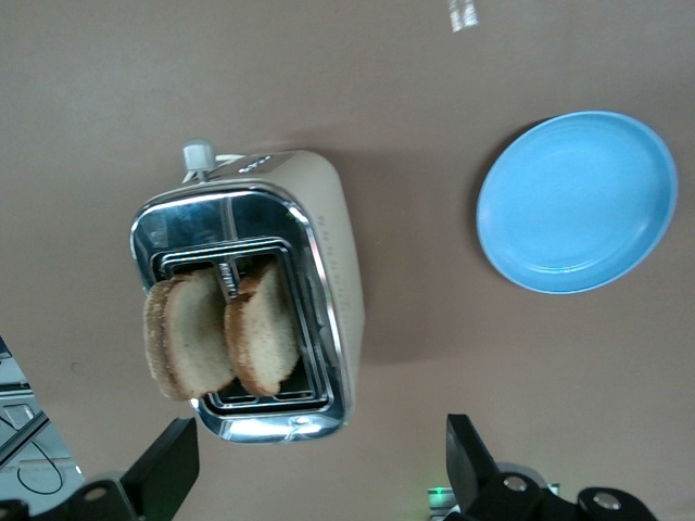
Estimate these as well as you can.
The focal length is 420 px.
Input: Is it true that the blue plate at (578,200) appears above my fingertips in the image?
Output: yes
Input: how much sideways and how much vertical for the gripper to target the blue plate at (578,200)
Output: 25.6 cm to the right, 10.7 cm up
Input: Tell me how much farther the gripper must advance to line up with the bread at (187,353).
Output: 15.4 cm
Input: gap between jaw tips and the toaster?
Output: 18.8 cm
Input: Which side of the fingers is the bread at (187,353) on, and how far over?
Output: 11.4 cm to the left
